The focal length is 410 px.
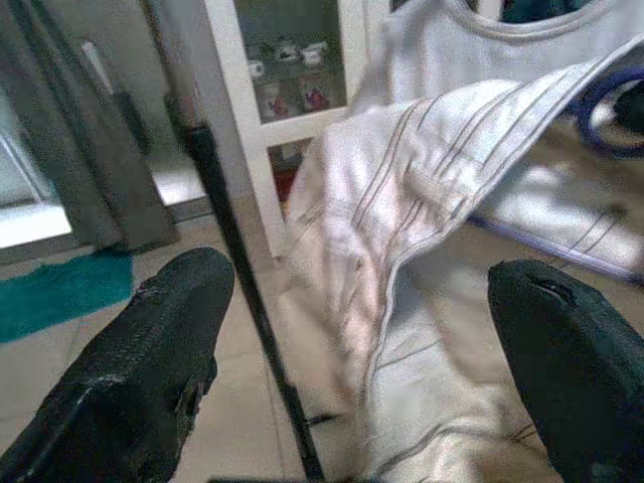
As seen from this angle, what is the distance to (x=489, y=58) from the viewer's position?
0.478 meters

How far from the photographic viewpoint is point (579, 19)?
422 millimetres

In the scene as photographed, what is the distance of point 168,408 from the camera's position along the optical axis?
68 mm

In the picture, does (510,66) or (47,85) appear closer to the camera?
(510,66)

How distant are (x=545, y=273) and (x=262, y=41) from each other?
1007mm

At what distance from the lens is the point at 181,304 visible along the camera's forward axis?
0.072 meters

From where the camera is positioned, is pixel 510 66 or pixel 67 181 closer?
pixel 510 66

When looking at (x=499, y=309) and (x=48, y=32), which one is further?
(x=48, y=32)

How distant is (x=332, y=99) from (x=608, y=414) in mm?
1071

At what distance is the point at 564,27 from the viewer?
1.415ft

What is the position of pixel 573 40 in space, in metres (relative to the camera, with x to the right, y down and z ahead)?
(0.260, -0.213, 0.435)

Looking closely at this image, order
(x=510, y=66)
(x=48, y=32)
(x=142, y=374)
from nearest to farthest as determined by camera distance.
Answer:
(x=142, y=374), (x=510, y=66), (x=48, y=32)

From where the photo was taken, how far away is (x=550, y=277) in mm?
84

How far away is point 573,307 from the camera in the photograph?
0.239 feet

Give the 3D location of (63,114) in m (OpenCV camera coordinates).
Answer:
(-0.676, -0.322, 1.032)

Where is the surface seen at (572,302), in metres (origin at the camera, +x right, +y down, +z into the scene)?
(0.044, 0.011, 0.074)

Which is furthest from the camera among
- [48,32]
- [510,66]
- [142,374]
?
[48,32]

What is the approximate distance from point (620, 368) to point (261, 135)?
100.3 centimetres

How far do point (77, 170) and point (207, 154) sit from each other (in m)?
0.894

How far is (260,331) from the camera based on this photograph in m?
0.596

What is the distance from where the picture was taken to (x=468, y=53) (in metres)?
0.485

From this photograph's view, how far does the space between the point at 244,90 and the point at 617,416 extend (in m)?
0.981

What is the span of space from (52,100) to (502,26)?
3.426 feet
